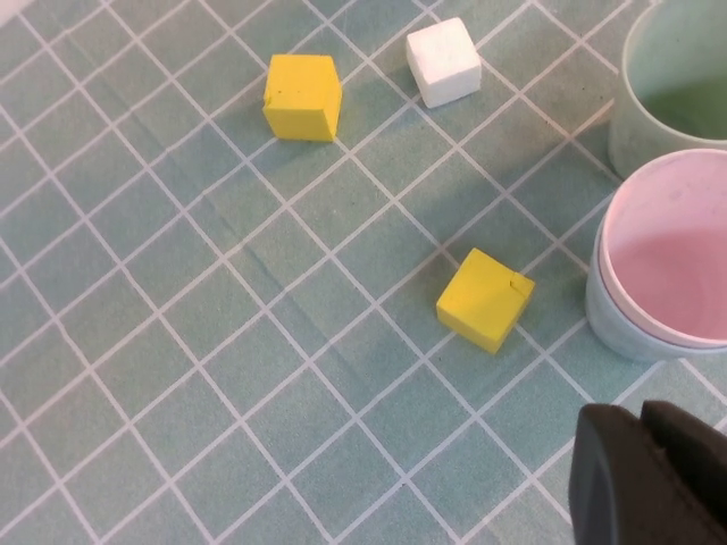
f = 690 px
Question: Could you tell me how far apart the spot at (327, 332) and the spot at (408, 428) really are? Answer in centimeters. Tell me briefly.
Answer: Between the spot at (327, 332) and the spot at (408, 428), the distance is 6.8 centimetres.

Question: Find the distance between the spot at (408, 428) and the camera. Answer in centimeters. Tell me briefly.
Answer: Relative to the camera, the spot at (408, 428) sits at a depth of 35.6 centimetres.

Question: the depth at the spot at (574, 496)? Answer in centimeters. Tell me briefly.
Answer: In this image, the depth of the spot at (574, 496) is roughly 11.6 centimetres.

